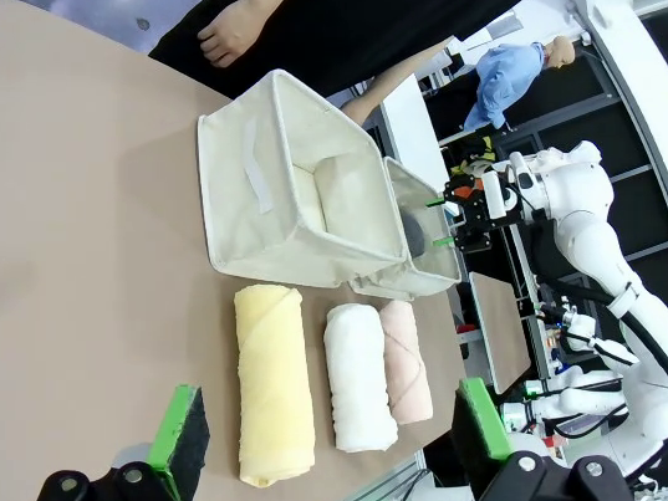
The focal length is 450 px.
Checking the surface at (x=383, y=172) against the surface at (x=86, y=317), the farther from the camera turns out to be the surface at (x=383, y=172).
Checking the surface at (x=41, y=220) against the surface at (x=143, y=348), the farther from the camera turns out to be the surface at (x=143, y=348).
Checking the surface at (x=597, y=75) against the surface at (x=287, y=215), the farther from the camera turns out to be the surface at (x=597, y=75).
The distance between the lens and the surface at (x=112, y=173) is 16.7 inches.
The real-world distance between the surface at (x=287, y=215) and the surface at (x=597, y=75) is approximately 175.7 inches.
